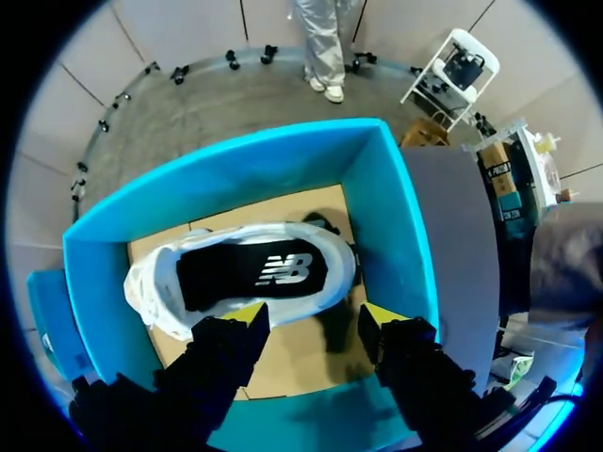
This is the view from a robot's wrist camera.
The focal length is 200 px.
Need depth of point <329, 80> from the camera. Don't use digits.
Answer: One hundred centimetres.
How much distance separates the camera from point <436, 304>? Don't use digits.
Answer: Eleven centimetres.
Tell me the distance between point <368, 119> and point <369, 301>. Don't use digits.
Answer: Twenty-one centimetres.
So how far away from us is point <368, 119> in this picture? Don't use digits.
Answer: Twelve centimetres.
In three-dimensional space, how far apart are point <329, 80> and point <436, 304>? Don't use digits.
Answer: One hundred thirty-five centimetres.
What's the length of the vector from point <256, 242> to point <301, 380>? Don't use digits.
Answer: Twenty-one centimetres.
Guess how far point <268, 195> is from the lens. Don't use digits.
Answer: Twenty-three centimetres.
